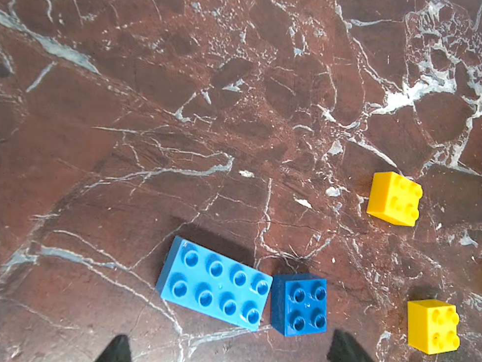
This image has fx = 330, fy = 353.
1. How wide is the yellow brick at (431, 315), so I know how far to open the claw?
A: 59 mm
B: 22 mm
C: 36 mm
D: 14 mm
C
